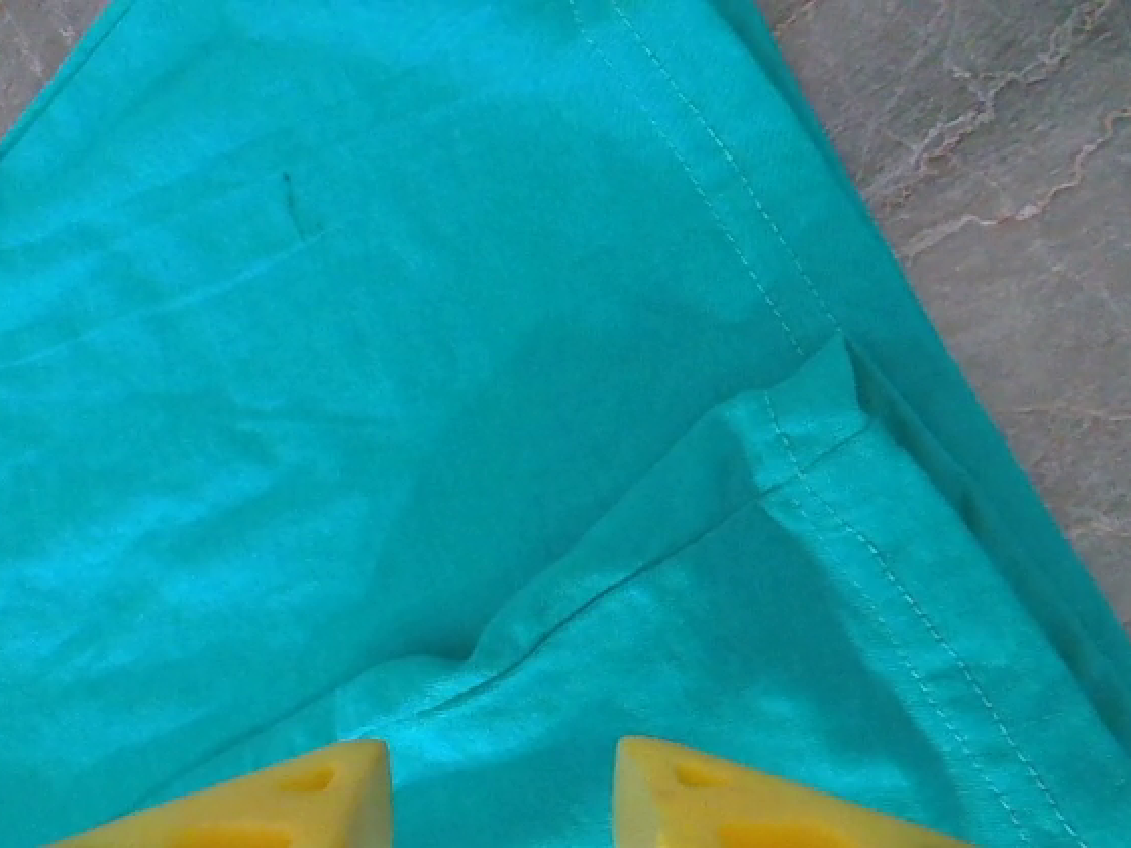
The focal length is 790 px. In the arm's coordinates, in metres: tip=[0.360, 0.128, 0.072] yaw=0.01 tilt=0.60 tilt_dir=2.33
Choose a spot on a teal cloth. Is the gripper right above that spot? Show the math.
Teal cloth: at (453, 378)
Spot straight below the gripper: (623, 671)
Offset right in the image ≈ -0.033 m
Offset up in the image ≈ 0.053 m
Image right, in the arm's axes = (cos(yaw), sin(yaw)) = (cos(0.01), sin(0.01)) = (1.000, 0.010)
Image up, in the arm's axes = (-sin(yaw), cos(yaw)) = (-0.010, 1.000)
Move = offset right * image right + offset up * image up = -0.033 * (1.000, 0.010) + 0.053 * (-0.010, 1.000) = (-0.034, 0.053) m
Goal = tip + move = (0.360, 0.128) + (-0.034, 0.053) = (0.326, 0.181) m
Length of the move = sqrt((-0.034)^2 + 0.053^2) = 0.063 m
Lined up (within 0.02 m)? 0.063 >= 0.02, so no
